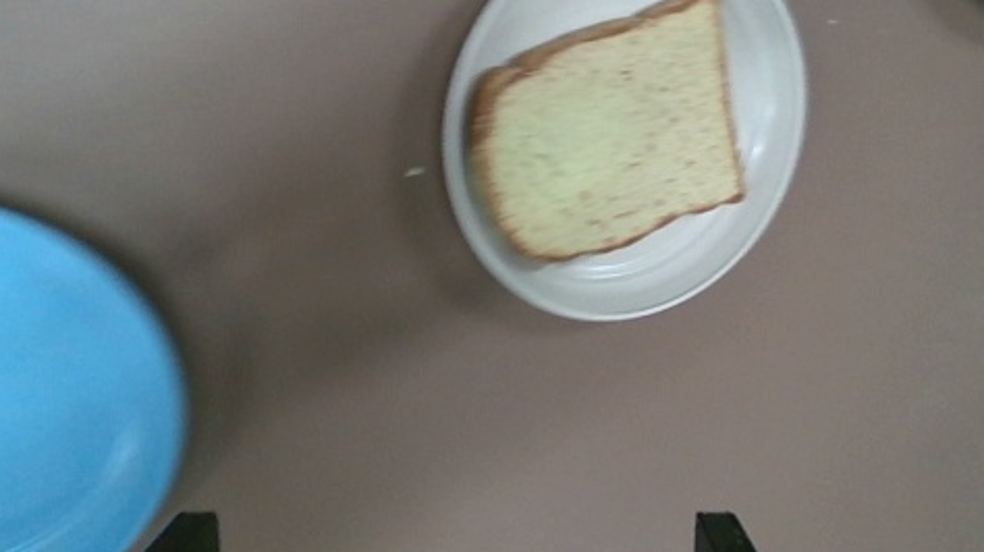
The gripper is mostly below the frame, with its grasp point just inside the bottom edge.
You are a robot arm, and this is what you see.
left/right shift for the bread slice: right 5.6cm
Hand cam up/down from the gripper axis for the bread slice: up
remaining stroke from fingertips to the blue plate at (x=13, y=403): 17.1cm
L/R of the blue plate at (x=13, y=403) w.r.t. gripper: left
